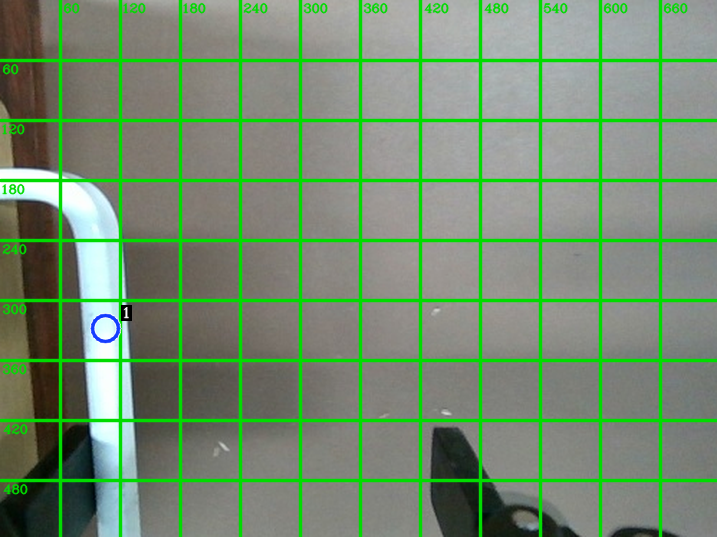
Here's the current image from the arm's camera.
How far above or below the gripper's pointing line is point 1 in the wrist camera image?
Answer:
Offset is 4.5 cm up.
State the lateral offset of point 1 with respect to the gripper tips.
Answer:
Just about 3.7 cm to the left.
